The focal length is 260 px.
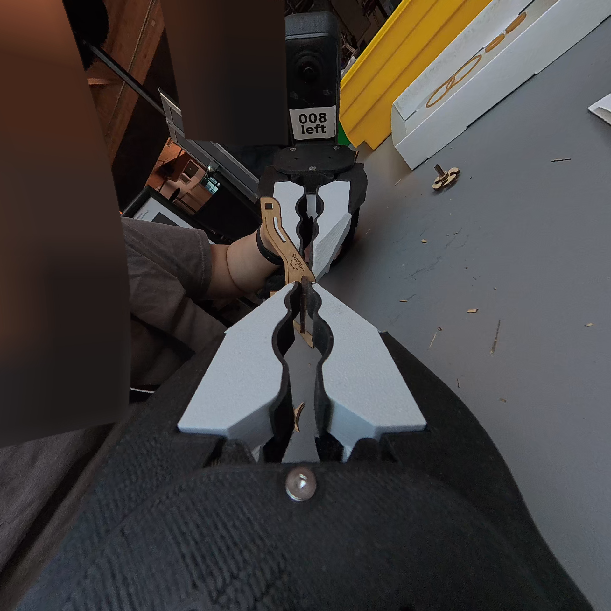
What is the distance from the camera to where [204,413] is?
0.068 m

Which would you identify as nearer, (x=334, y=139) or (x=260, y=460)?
(x=260, y=460)

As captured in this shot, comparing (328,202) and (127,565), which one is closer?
(127,565)

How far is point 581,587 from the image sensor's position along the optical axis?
0.068m

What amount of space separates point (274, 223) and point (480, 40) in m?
0.414

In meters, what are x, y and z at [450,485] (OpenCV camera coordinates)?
(0.030, 0.037, 0.053)

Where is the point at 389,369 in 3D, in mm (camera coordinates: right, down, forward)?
(26, 20, 80)

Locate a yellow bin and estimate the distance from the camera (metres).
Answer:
[390, 76], 0.367 metres

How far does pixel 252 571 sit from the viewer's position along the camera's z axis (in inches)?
1.57

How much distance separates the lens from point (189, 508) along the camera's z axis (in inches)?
1.85

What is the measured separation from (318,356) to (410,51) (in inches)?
17.00

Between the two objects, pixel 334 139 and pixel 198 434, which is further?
pixel 334 139

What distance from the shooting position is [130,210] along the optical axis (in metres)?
0.745

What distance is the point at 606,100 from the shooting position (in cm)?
14.4

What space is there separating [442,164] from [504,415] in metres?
0.235

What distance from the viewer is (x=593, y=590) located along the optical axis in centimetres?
6.7

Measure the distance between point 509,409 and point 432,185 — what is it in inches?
8.21

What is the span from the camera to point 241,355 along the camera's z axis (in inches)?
3.38

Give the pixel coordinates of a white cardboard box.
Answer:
(463, 82)
